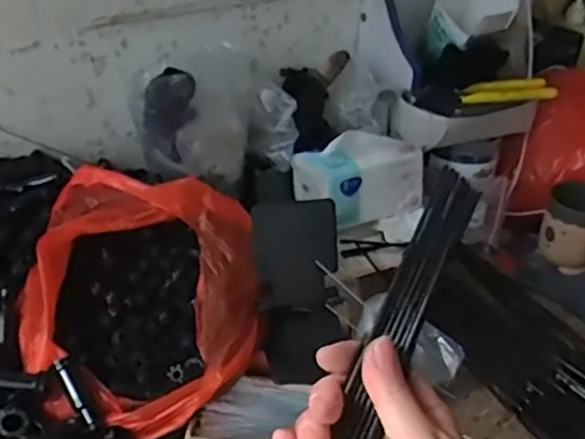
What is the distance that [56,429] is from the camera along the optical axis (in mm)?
544

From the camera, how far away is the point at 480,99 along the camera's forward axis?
92.6 cm

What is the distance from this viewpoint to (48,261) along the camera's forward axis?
0.63 metres

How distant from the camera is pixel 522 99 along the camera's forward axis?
933 mm

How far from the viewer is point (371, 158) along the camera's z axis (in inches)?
33.53

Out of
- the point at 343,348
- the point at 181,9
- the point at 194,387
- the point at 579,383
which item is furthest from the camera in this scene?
the point at 181,9

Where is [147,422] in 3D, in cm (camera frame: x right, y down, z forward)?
(-12.0, 16.9, 55.2)

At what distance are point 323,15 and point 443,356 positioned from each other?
0.53m

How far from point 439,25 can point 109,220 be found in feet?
1.92

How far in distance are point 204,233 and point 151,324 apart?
0.10 meters

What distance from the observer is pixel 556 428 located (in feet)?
1.99

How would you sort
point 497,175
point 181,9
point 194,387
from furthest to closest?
point 497,175, point 181,9, point 194,387

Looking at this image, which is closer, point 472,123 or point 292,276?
point 292,276

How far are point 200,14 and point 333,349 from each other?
25.52 inches

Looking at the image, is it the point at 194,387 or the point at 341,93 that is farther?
the point at 341,93

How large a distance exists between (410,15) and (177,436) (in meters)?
0.72

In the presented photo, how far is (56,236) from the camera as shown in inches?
25.51

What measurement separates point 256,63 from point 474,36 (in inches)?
12.01

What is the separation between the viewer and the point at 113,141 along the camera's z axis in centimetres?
89.8

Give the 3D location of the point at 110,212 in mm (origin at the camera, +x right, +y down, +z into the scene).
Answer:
(-181, -6, 687)

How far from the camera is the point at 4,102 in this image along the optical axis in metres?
0.81

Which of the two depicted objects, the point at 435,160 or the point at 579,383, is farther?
the point at 435,160

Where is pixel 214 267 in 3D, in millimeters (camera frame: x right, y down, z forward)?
(-73, 46, 638)
